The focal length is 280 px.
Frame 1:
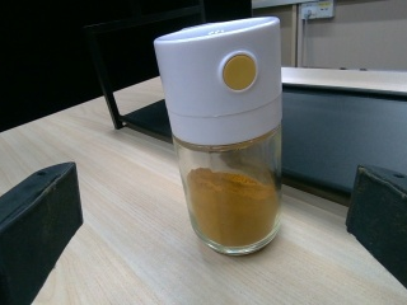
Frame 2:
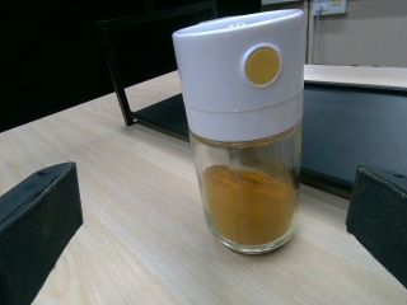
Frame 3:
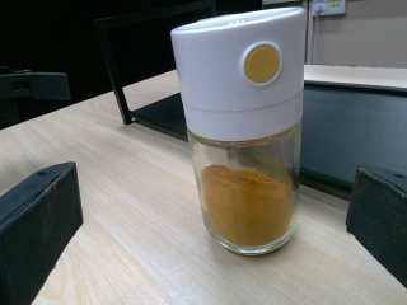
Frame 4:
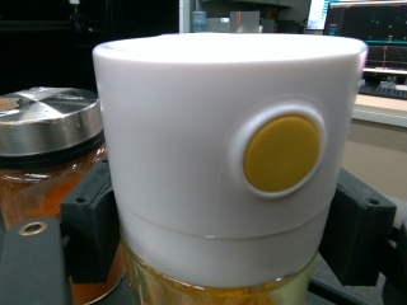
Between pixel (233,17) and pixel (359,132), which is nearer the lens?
Pixel (359,132)
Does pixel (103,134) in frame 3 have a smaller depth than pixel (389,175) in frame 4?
Yes
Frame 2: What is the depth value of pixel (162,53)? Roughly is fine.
Approximately 1529 millimeters
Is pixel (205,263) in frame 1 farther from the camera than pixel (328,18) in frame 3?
No
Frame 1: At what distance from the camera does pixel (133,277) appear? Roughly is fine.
Approximately 167 millimeters
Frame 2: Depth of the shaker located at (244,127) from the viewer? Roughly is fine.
Approximately 123 millimeters
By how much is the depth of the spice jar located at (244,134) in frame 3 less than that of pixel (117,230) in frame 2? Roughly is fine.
80 millimeters
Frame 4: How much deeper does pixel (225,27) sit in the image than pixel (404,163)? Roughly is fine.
Approximately 3425 millimeters
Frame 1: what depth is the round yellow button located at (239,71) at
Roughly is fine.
Approximately 115 millimeters
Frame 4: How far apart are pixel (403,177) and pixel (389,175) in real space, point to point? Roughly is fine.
Approximately 52 millimeters
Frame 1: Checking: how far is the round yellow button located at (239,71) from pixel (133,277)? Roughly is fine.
Approximately 135 millimeters
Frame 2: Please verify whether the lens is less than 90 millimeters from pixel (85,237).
No
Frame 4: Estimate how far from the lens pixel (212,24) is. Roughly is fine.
Approximately 4822 millimeters
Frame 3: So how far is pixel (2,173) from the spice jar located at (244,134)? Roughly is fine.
Approximately 306 millimeters
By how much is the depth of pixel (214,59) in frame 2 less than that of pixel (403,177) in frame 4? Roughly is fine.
1196 millimeters
